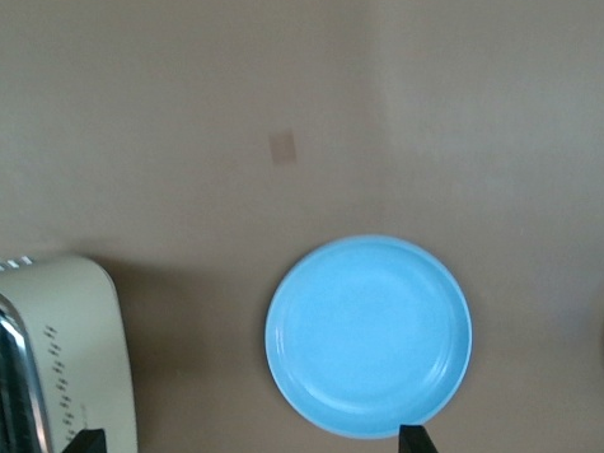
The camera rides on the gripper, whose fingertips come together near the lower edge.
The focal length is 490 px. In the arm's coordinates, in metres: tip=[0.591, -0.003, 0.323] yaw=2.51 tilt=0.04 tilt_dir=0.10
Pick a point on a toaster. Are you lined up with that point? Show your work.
Toaster: at (1, 354)
Spot straight below the gripper: (287, 277)
Offset right in the image ≈ -0.181 m
Offset up in the image ≈ -0.018 m
Image right, in the arm's axes = (cos(yaw), sin(yaw)) = (cos(2.51), sin(2.51)) = (-0.807, 0.590)
Image up, in the arm's axes = (-sin(yaw), cos(yaw)) = (-0.590, -0.807)
Move = offset right × image right + offset up × image up = -0.181 × (-0.807, 0.590) + (-0.018) × (-0.590, -0.807) = (0.157, -0.092) m
Goal = tip + move = (0.591, -0.003) + (0.157, -0.092) = (0.748, -0.095) m
Distance to move = √(0.157² + (-0.092)²) = 0.182 m
Lined up (within 0.02 m)? 0.182 ≥ 0.02, so no
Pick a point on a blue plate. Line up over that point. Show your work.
Blue plate: at (369, 334)
Spot straight below the gripper: (287, 277)
Offset right in the image ≈ 0.079 m
Offset up in the image ≈ -0.060 m
Image right, in the arm's axes = (cos(yaw), sin(yaw)) = (cos(2.51), sin(2.51)) = (-0.807, 0.590)
Image up, in the arm's axes = (-sin(yaw), cos(yaw)) = (-0.590, -0.807)
Move = offset right × image right + offset up × image up = 0.079 × (-0.807, 0.590) + (-0.060) × (-0.590, -0.807) = (-0.028, 0.095) m
Goal = tip + move = (0.591, -0.003) + (-0.028, 0.095) = (0.563, 0.092) m
Distance to move = √((-0.028)² + 0.095²) = 0.099 m
Already lined up (within 0.02 m)? 0.099 ≥ 0.02, so no
